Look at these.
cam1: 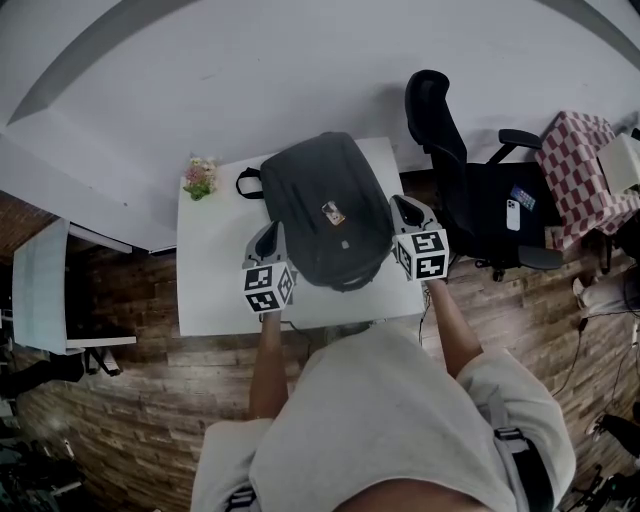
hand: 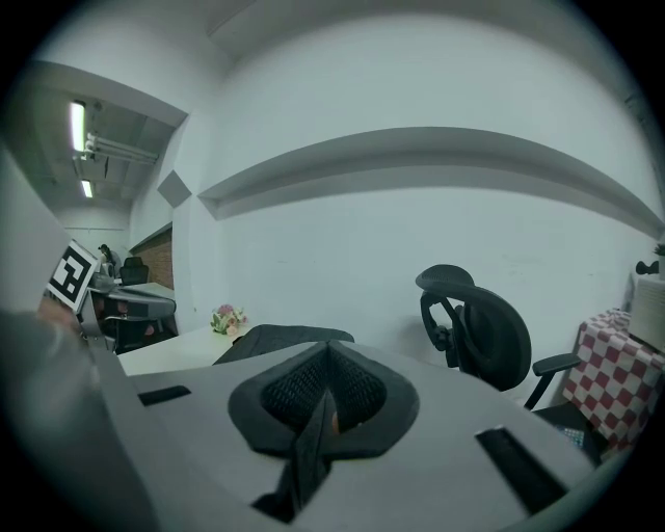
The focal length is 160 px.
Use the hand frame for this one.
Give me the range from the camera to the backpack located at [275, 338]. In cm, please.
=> 36.7 centimeters.
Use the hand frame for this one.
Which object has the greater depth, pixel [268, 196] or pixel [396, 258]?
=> Pixel [268, 196].
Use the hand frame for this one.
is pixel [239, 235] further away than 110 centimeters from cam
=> Nope.
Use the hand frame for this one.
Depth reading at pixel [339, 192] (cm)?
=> 61.9 centimeters.
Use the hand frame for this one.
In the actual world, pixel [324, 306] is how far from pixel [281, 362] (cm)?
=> 60.8 centimeters.
